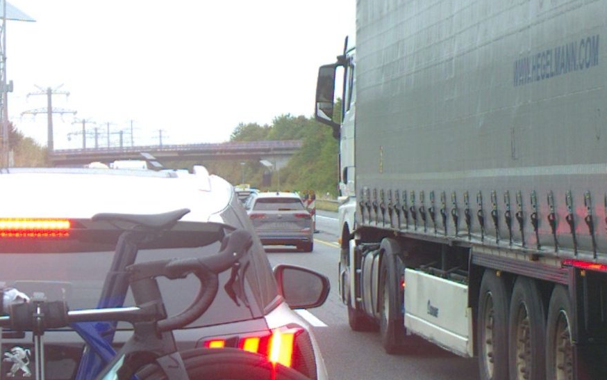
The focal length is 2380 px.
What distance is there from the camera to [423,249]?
21.5 metres

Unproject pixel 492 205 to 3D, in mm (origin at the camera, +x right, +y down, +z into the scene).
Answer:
(1264, 105, 16097)

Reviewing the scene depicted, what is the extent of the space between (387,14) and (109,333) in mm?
17772

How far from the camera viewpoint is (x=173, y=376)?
566 centimetres

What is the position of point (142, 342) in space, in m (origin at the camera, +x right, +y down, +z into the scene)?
(-0.39, 0.36, 5.74)

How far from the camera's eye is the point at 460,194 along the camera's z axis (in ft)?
58.6

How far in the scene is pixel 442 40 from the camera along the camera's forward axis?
1915 centimetres

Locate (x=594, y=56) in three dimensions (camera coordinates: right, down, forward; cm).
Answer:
(152, -69, 1264)

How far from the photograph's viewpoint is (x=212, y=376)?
5821 mm

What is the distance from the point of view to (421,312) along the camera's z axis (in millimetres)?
20967

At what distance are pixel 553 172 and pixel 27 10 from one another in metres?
51.7

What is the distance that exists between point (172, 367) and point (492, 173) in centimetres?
1083

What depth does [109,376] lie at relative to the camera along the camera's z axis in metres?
5.77

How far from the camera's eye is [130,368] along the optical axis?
5.83m

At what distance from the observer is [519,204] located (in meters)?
14.9
